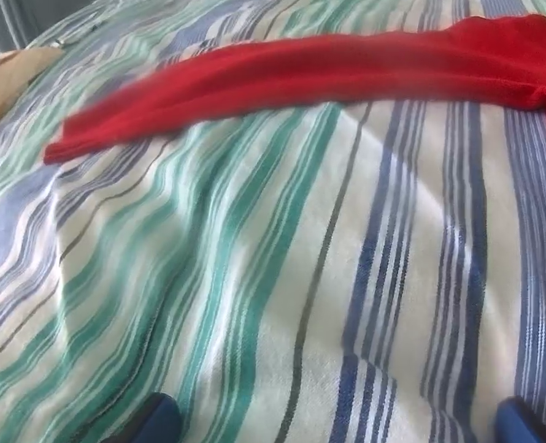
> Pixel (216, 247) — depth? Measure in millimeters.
143
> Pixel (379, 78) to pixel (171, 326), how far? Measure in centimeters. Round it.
17
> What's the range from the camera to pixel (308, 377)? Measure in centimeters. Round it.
10
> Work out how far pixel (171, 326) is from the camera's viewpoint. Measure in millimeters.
123
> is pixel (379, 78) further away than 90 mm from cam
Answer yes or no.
yes
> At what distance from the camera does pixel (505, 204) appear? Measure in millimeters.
132
